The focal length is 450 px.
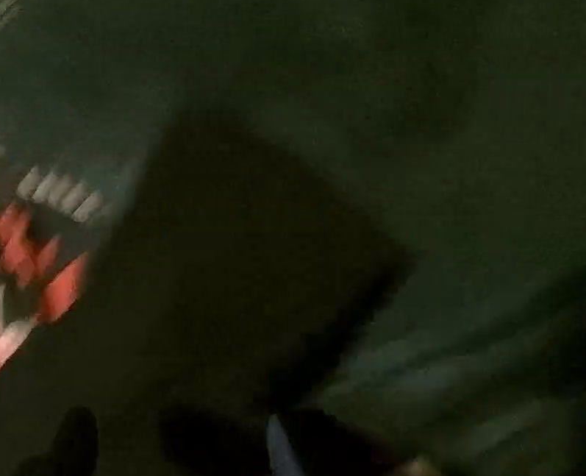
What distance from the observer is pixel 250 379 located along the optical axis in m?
0.116

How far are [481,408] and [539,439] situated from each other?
1.6 cm

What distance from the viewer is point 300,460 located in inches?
3.23

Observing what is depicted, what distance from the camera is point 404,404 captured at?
3.96 inches

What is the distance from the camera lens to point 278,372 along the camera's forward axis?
0.377ft

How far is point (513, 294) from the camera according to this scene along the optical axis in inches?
3.78

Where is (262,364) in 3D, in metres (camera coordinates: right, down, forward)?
(-0.008, 0.033, 0.117)

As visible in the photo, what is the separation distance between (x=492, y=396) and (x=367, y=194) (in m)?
0.064

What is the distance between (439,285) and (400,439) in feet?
0.124

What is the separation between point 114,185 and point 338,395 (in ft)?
0.427

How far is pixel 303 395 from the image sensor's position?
113 millimetres

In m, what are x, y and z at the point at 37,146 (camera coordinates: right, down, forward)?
(-0.137, -0.055, 0.219)

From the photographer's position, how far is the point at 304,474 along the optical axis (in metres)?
0.078

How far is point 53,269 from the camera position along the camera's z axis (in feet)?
0.627

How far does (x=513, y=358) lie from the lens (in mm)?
92

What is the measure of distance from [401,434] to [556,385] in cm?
3.9

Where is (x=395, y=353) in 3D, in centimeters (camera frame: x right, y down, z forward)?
(2.6, 2.7, 10.7)
